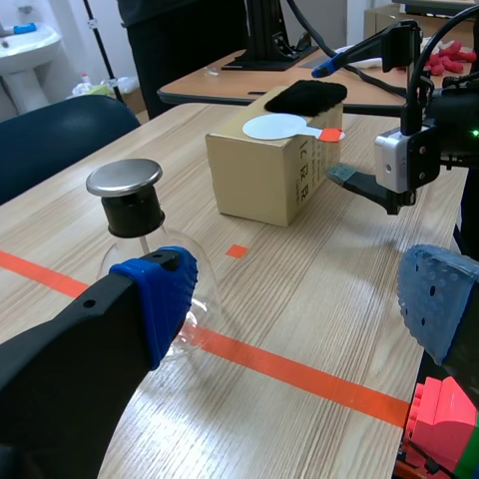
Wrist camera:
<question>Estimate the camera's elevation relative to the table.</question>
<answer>The camera is at 26.6 centimetres.</answer>
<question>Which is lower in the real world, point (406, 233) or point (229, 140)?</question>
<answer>Point (406, 233) is lower.</answer>
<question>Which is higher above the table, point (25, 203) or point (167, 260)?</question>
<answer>It's point (167, 260).</answer>
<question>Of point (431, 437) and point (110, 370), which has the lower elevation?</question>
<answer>Point (431, 437) is lower.</answer>
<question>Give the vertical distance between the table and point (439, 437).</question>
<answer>It's 2.3 centimetres up.</answer>
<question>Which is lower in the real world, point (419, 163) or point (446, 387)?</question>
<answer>Point (446, 387) is lower.</answer>
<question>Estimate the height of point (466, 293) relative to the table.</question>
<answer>It's 19.4 centimetres up.</answer>
